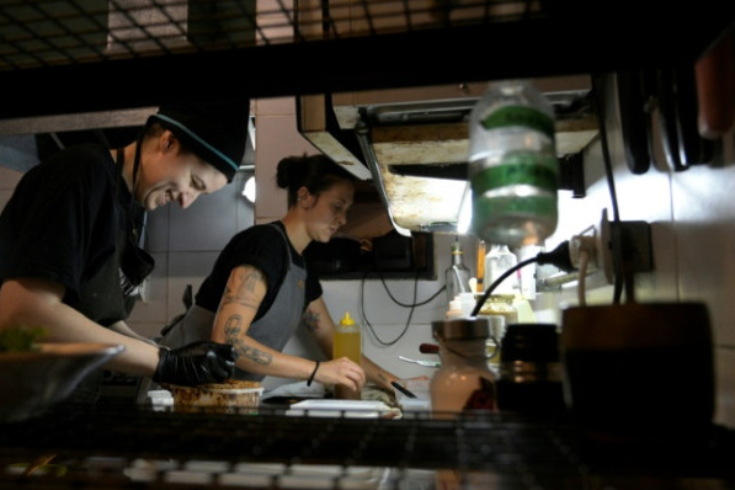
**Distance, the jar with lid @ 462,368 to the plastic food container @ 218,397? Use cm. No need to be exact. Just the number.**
67

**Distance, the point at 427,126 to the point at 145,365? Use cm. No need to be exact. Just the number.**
65

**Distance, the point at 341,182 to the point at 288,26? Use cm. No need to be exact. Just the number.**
163

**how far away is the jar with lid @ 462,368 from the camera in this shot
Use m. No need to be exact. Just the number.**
1.06

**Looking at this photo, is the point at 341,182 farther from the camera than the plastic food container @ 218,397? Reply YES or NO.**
YES.

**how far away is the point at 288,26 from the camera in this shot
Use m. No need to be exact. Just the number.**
0.80

